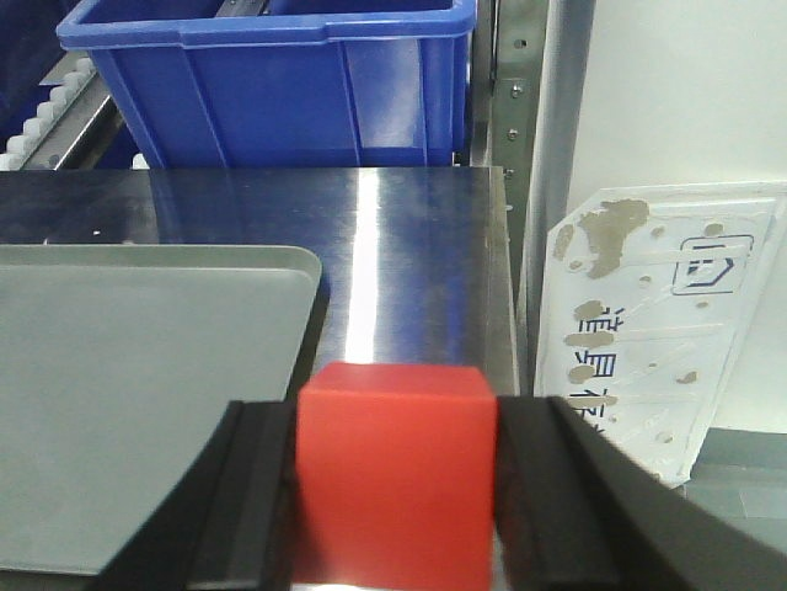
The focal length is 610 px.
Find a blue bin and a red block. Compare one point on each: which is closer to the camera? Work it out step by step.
Blue bin: at (315, 83), depth ≈ 52.5 cm
Red block: at (395, 450), depth ≈ 9.7 cm
Depths: 9.7 < 52.5
Closer to the camera: red block
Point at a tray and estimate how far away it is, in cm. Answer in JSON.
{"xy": [129, 344], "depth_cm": 40.0}
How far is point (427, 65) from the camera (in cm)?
50.8
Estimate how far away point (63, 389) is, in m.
0.372
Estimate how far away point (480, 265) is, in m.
0.455
